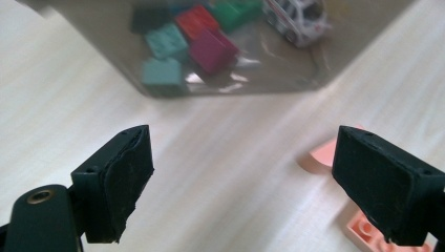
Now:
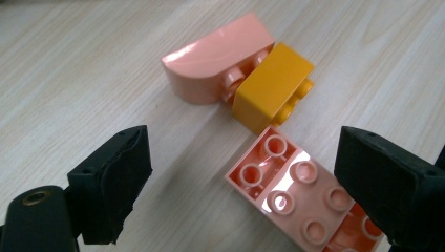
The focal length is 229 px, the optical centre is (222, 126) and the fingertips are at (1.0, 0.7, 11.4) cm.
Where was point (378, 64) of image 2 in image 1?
[438, 152]
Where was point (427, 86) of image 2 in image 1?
out of view
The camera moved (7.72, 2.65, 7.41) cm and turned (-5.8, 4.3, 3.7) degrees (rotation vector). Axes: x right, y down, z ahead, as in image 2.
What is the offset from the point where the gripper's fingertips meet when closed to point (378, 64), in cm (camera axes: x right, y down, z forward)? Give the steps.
Match in image 1: (438, 152)
Lens distortion: small
Without the rotation = (438, 152) rotated by (5.8, -4.3, -3.7) degrees = (407, 115)
Disparity in y = 115 - 64 = 51 px
Pixels from centre = 115 - 126 = -11 px
Depth = (focal length × move down - pixels from centre × move ahead) / disparity = (229 × 2.65 - (-11) × 7.41) / 51 = (606.85 - (-81.51)) / 51 = 688.36 / 51 = 13.5 cm
Right of the camera = (x - centre x) × depth / focal length = (378 - 222) × 13.5 / 229 = 9.2 cm
Down from the camera = (y - centre y) × depth / focal length = (64 - 126) × 13.5 / 229 = -3.7 cm
From the fingertips = (right, down, depth) - fingertips = (9.2, -3.7, 13.5) - (1.0, 0.7, 11.4) = (8.2, -4.4, 2.1) cm
If I closed now, would that point be between the fingertips? no
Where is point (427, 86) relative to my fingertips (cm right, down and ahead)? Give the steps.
Match in image 1: out of view, so can't triangulate
Depth by eye ≈ 13.2 cm
Right of the camera ≈ 12.0 cm
Down from the camera ≈ -2.3 cm
From the fingertips = (right, down, depth) - fingertips = (12.0, -2.3, 13.2) - (1.0, 0.7, 11.4) = (11.0, -3.0, 1.8) cm
If I closed now, would that point be between the fingertips? no
